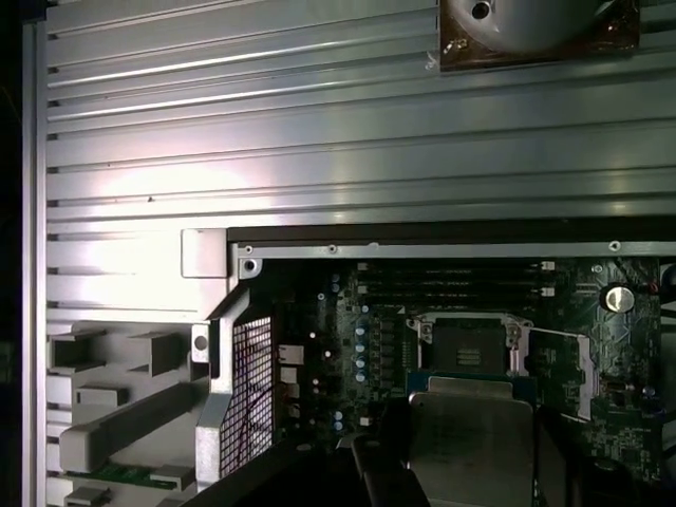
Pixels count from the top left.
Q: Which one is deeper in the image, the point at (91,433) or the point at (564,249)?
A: The point at (91,433) is further away.
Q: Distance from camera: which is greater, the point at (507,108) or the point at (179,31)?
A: The point at (179,31) is the farther one.
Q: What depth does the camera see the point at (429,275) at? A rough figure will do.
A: The depth is 0.36 meters.
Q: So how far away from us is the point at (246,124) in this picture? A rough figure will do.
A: I'd say 0.42 meters.
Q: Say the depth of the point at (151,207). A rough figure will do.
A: Somewhere near 0.45 meters.
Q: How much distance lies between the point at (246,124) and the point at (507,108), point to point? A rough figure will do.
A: ~0.25 meters
